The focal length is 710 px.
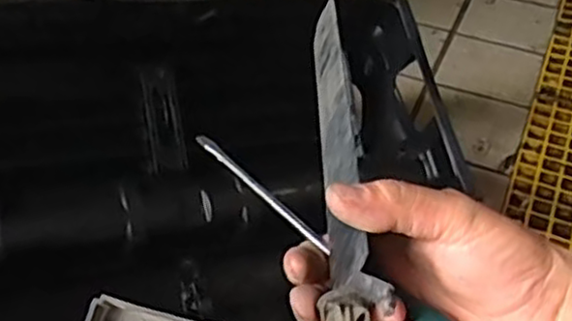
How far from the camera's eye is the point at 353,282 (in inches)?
12.71

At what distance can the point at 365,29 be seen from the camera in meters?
1.21

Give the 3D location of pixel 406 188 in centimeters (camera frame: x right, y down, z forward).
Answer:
(5.5, 1.3, 32.6)

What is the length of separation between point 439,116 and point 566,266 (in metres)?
0.74

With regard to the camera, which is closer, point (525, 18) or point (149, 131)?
point (149, 131)

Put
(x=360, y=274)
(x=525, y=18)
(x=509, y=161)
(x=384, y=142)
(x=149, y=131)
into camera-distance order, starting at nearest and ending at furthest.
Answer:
1. (x=360, y=274)
2. (x=149, y=131)
3. (x=384, y=142)
4. (x=509, y=161)
5. (x=525, y=18)

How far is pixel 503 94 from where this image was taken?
4.931 ft

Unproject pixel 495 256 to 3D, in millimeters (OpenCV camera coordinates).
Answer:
(95, 44, 326)

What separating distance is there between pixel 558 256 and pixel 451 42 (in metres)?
1.39

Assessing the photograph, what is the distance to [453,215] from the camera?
1.076ft

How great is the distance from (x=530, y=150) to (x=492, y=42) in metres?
0.40

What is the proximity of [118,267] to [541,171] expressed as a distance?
0.82m

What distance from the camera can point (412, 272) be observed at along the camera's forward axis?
369mm

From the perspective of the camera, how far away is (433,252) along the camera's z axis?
1.114 feet

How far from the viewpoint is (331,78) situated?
1.509ft

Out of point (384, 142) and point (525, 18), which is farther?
point (525, 18)

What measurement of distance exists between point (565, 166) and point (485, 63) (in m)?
0.35

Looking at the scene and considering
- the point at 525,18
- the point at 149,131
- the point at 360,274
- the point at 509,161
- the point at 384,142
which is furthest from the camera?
the point at 525,18

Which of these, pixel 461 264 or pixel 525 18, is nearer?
pixel 461 264

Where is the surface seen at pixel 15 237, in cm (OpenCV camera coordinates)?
(-32.0, 9.1, 82.7)

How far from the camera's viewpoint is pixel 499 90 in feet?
4.96

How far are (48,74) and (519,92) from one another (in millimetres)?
977

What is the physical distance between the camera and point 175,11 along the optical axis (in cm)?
99.9
